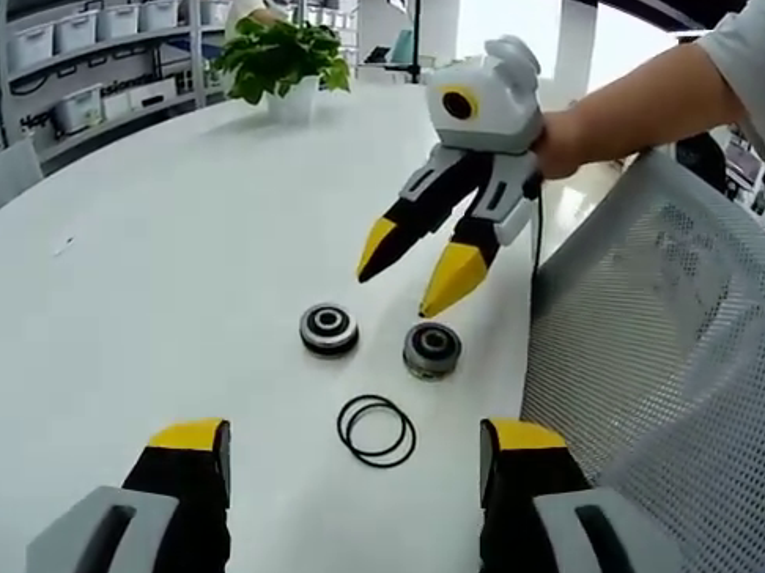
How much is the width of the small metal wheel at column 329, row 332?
About 4.2 centimetres

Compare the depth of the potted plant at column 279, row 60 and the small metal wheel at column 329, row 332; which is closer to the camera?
The small metal wheel

